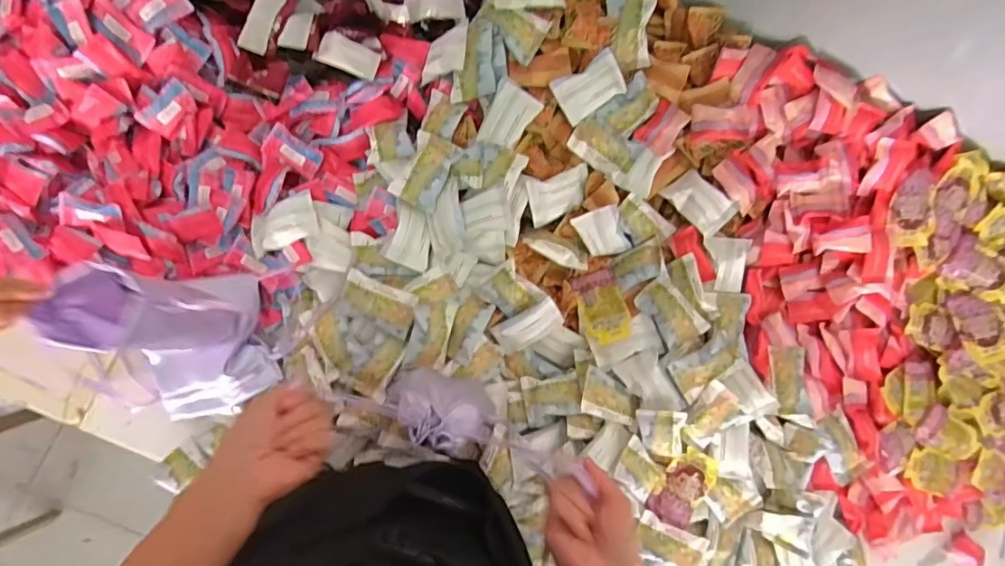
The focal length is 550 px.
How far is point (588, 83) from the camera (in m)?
0.571
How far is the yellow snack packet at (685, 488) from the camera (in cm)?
60.5
